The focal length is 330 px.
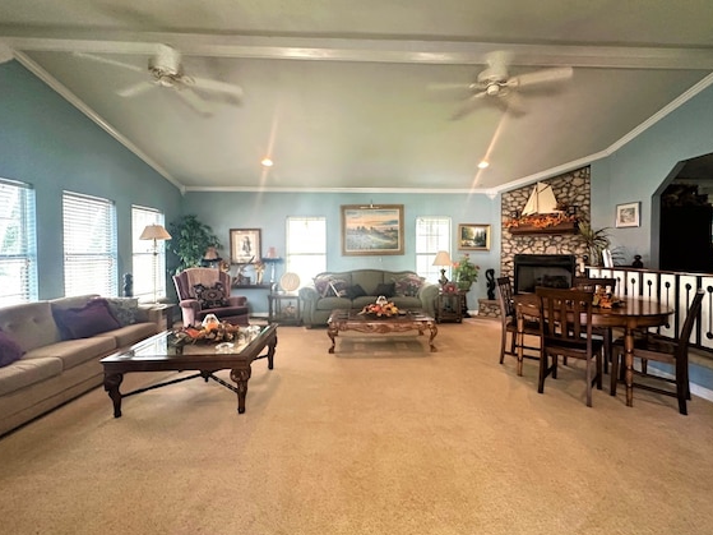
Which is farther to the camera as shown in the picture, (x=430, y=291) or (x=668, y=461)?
(x=430, y=291)

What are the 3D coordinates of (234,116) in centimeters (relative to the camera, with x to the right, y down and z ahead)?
(-166, -206, 450)

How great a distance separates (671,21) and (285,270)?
6451 millimetres

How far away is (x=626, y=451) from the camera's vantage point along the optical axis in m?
2.13

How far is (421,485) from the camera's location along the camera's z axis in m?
1.90

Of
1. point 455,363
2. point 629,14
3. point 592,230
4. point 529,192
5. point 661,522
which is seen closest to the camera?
point 661,522

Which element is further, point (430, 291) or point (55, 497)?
point (430, 291)

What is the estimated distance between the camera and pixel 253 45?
2.91 meters

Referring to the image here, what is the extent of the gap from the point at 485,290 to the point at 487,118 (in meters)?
3.80

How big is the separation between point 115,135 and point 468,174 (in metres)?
5.79

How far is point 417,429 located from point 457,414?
0.43 metres

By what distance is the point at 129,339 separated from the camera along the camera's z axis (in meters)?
3.87

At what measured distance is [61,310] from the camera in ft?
11.9

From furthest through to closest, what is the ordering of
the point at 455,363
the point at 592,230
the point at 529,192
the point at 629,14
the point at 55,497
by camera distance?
the point at 529,192 > the point at 592,230 > the point at 455,363 > the point at 629,14 > the point at 55,497

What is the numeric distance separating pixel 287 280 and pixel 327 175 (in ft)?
7.12

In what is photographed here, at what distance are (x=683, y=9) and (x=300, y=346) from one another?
16.9 feet

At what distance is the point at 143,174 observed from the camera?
561 cm

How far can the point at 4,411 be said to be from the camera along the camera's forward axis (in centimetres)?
251

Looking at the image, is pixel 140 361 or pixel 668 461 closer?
pixel 668 461

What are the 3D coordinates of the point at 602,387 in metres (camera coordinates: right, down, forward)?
(2.37, 1.14, 3.07)

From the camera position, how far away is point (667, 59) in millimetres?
2896

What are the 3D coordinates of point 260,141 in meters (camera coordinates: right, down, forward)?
(-1.46, -1.96, 5.09)

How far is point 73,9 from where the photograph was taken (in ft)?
8.95
